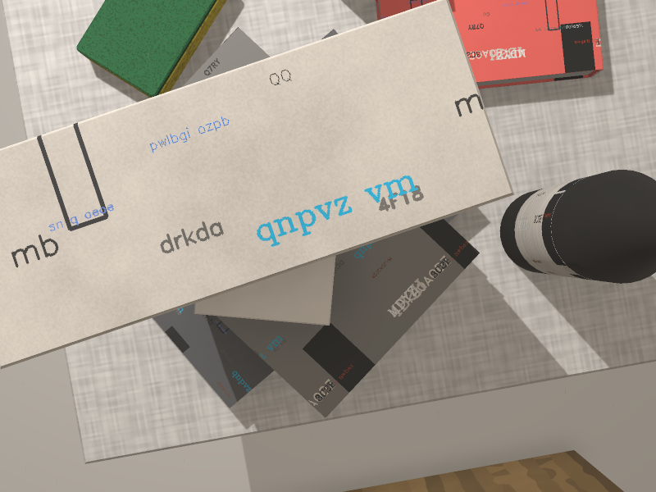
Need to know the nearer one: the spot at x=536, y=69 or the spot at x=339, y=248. The spot at x=339, y=248.
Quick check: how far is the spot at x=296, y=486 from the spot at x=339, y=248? 0.991 meters.
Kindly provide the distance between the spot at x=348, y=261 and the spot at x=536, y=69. 0.186 meters.
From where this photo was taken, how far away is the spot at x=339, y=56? 0.196 meters.
